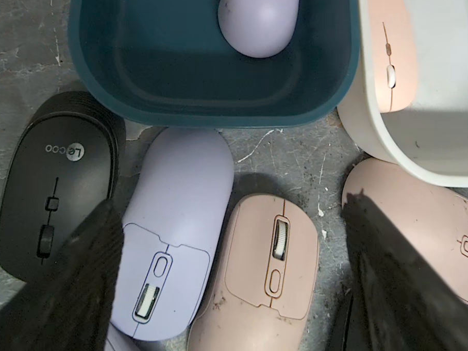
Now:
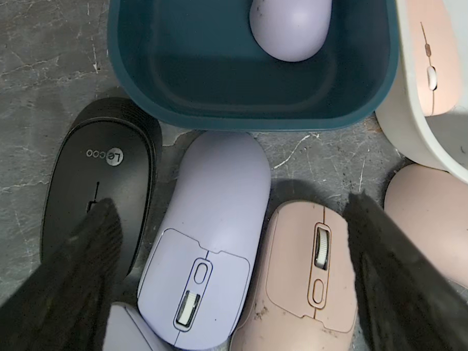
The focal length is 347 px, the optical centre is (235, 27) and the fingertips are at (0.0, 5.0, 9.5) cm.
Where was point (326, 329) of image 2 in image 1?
[281, 316]
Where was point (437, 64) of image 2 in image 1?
[396, 63]
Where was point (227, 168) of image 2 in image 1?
[191, 163]
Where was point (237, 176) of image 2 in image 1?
[200, 170]
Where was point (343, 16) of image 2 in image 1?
[310, 14]
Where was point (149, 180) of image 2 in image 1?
[110, 175]
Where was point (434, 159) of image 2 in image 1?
[389, 155]
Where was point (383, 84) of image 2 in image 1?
[344, 81]
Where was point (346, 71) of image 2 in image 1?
[310, 68]
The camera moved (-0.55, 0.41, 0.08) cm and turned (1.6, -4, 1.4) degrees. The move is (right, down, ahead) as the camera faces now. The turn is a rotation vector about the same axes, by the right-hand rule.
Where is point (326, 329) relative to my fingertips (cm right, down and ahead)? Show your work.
In image 1: (281, 316)
Lens distortion: small
Without the rotation = (281, 316) rotated by (-1.6, 4, -1.4) degrees = (315, 335)
Shift in x = 315 - 326 = -11 px
Pixels from centre = 315 - 235 = 80 px
Depth = (focal length * move right - pixels from centre * move ahead) / shift = (347 * (-0.55) - 80 * 0.08) / (-11) = (-190.85 - 6.4) / (-11) = -197.25 / (-11) = 17.9 cm
Right of the camera ~ 4.7 cm
Down from the camera ~ 14.6 cm
Offset = (right, down, depth) - fingertips = (4.7, 14.6, 17.9) - (0.0, 5.0, 9.5) = (4.7, 9.6, 8.4) cm
Between the fingers? no
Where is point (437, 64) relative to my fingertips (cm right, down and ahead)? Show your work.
In image 1: (396, 63)
Lens distortion: small
Without the rotation = (396, 63) rotated by (-1.6, 4, -1.4) degrees = (428, 70)
Shift in x = 428 - 437 = -9 px, too small to triangulate
Depth by eye ~ 24.4 cm
Right of the camera = (x - centre x) * depth / focal length = (437 - 235) * 24.4 / 347 = 14.2 cm
Down from the camera = (y - centre y) * depth / focal length = (64 - 27) * 24.4 / 347 = 2.6 cm
Offset = (right, down, depth) - fingertips = (14.2, 2.6, 24.4) - (0.0, 5.0, 9.5) = (14.2, -2.4, 14.9) cm
Between the fingers? no
